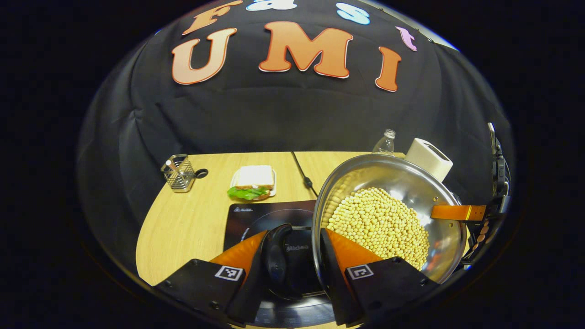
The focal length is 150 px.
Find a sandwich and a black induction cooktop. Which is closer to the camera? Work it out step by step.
Sandwich: pixel (252, 186), depth ≈ 38.4 cm
Black induction cooktop: pixel (252, 217), depth ≈ 29.1 cm
Depths: 29.1 < 38.4
Closer: black induction cooktop
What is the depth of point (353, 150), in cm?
65.3
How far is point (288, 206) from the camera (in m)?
0.33
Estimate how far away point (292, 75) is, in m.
0.42
